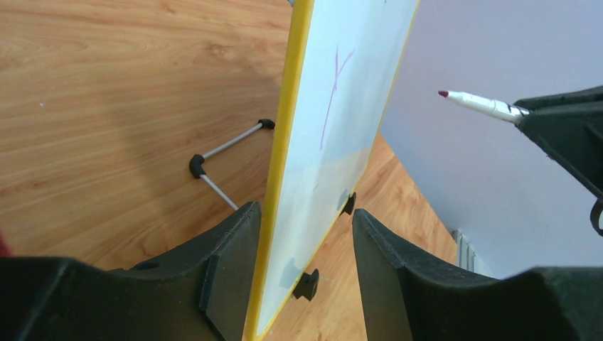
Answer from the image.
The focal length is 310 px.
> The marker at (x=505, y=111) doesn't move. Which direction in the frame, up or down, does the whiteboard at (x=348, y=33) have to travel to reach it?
down
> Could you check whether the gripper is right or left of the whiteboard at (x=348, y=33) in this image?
left
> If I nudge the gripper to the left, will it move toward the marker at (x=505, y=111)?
no
